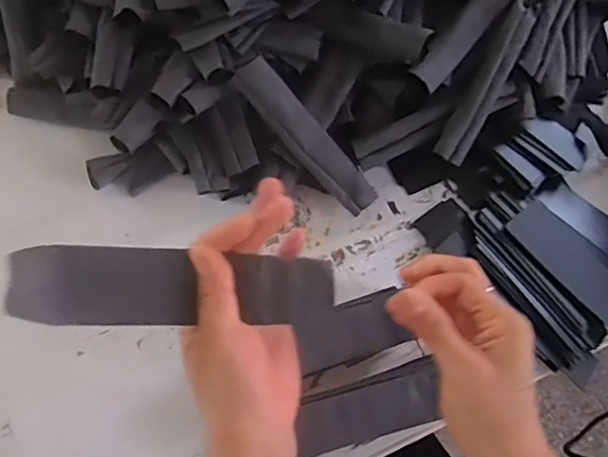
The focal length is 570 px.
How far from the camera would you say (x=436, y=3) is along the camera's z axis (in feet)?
1.978

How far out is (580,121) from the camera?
2.205ft

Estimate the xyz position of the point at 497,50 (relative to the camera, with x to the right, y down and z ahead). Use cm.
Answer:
(19.8, -18.2, 58.4)

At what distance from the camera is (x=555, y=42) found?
0.614m

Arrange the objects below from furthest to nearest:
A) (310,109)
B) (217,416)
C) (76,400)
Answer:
(310,109)
(76,400)
(217,416)

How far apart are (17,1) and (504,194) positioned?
1.876ft

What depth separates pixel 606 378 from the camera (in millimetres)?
1297

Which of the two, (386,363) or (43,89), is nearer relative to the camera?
(386,363)

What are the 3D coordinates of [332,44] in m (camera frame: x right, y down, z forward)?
(0.030, -0.192, 0.595)

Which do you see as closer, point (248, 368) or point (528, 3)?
point (248, 368)

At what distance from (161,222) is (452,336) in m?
0.365

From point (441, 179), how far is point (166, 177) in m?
0.308

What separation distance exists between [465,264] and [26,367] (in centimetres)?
42.1

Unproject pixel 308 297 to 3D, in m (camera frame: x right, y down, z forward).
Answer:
(0.003, 0.043, 0.352)

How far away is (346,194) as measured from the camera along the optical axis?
0.596 meters

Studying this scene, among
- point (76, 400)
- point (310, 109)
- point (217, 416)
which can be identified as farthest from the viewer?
point (310, 109)

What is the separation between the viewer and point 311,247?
2.006 ft

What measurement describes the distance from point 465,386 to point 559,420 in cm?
113.4

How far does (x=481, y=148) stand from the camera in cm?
63.1

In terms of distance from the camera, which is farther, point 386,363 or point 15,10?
point 15,10

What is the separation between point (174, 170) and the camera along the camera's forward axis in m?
0.616

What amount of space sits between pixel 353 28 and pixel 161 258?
0.364m

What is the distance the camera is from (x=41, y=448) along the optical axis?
52.3cm
